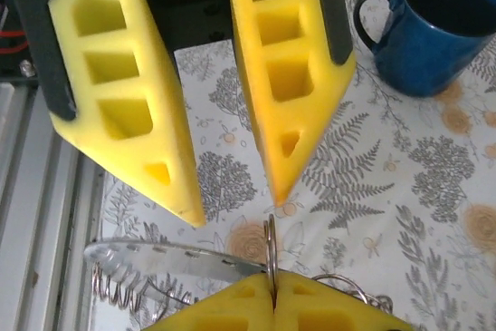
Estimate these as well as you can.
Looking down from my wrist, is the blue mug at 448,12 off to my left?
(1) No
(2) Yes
1
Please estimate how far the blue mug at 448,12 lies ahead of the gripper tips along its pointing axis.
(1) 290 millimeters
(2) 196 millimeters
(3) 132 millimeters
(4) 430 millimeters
1
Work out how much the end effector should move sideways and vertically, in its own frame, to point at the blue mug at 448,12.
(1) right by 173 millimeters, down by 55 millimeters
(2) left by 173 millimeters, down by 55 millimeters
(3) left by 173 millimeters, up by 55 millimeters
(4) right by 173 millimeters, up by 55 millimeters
4
